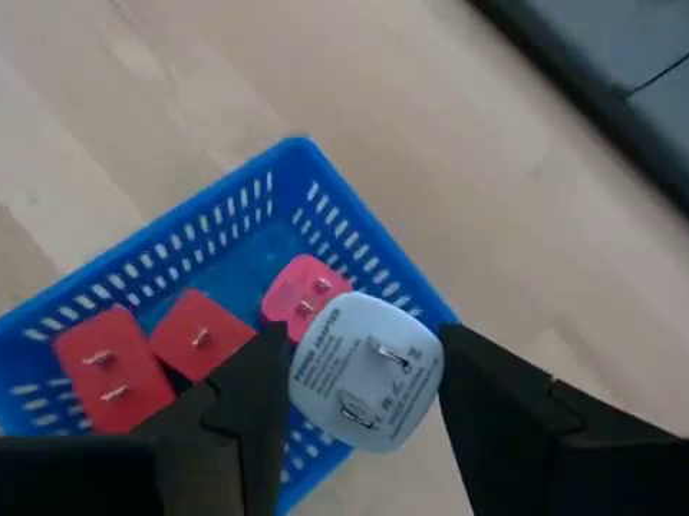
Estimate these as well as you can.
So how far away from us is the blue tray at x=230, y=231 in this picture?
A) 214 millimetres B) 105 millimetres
A) 214 millimetres

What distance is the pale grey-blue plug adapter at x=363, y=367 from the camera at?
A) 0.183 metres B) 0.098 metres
B) 0.098 metres

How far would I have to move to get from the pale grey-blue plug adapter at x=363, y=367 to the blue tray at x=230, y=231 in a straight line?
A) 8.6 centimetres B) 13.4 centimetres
B) 13.4 centimetres

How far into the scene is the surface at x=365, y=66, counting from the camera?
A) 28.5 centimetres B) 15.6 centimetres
A) 28.5 centimetres

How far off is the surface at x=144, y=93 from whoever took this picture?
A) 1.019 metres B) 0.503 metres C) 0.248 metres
C) 0.248 metres

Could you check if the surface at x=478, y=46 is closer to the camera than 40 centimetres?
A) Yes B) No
A) Yes

